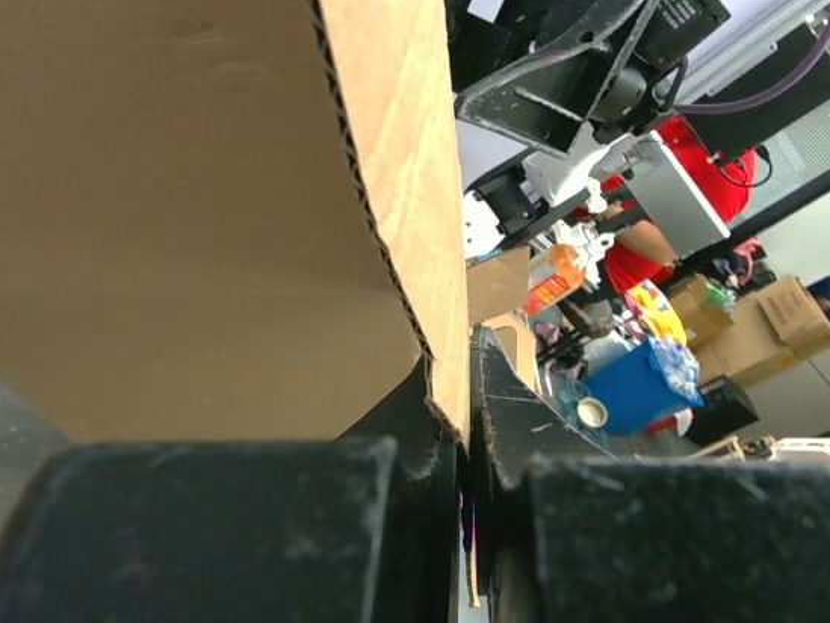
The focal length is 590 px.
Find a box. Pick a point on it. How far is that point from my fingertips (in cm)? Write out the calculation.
Where the fingertips would meet: at (466, 338), depth ≈ 14.9 cm
Box: at (705, 318), depth ≈ 407.0 cm
Forward = object depth - fingertip depth = 407.0 - 14.9 = 392.1 cm
Right of the fingertips ≈ 167.5 cm
Down from the fingertips ≈ 36.6 cm
Straight-line distance = sqrt(forward^2 + right^2 + down^2) = sqrt(392.1^2 + 167.5^2 + 36.6^2) = 427.9 cm
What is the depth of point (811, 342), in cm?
365.1
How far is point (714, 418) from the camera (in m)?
3.719
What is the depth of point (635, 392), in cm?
292.2
